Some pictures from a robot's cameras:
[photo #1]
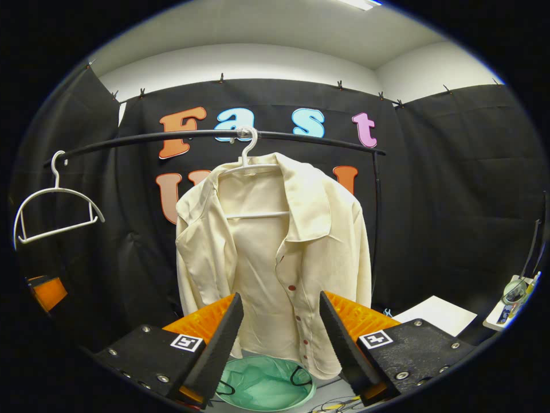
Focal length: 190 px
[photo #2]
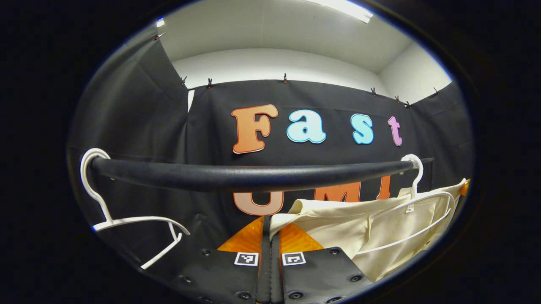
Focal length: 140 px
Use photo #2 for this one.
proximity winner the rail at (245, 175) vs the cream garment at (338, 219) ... the rail
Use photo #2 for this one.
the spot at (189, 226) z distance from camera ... 59cm
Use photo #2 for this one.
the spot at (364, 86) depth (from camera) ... 89cm
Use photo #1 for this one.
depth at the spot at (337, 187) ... 28cm
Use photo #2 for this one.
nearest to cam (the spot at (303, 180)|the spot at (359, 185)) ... the spot at (303, 180)
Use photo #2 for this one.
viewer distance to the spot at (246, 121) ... 79cm
